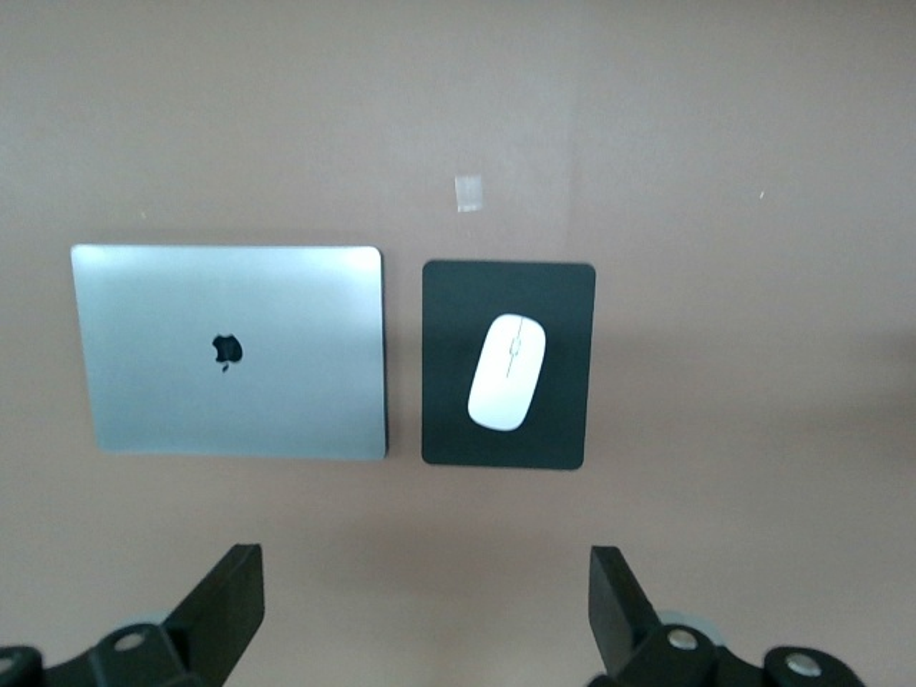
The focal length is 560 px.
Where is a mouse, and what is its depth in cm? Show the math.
Pixel: (507, 372)
Endpoints: (492, 428), (523, 315)
Span in pixels = sqrt((523 - 492)^2 + (428 - 315)^2) = 117 px
Actual span: about 11.5 cm
Depth = focal length * actual span / span in pixels = 560 * 11.5 / 117 = 55.0 cm
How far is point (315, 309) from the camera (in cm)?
53.4
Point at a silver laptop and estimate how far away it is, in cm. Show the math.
Pixel: (223, 349)
Endpoints: (83, 351), (382, 352)
Span in pixels = sqrt((382 - 83)^2 + (352 - 351)^2) = 299 px
Actual span: about 30.6 cm
Depth = focal length * actual span / span in pixels = 560 * 30.6 / 299 = 57.3 cm
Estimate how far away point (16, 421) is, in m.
0.585
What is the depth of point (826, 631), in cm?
58.7
